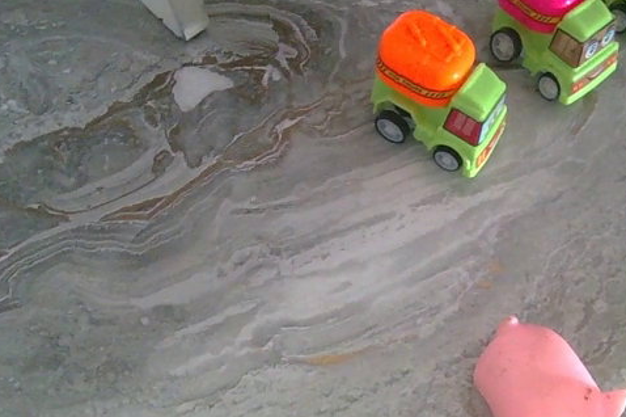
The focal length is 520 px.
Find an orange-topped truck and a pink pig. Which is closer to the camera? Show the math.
Orange-topped truck: at (441, 97), depth: about 16.4 cm
Pink pig: at (554, 416), depth: about 13.7 cm
Compare the depths: 13.7 < 16.4
Closer: pink pig
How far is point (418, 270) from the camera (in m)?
0.175
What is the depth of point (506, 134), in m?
0.195
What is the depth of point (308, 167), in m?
0.184
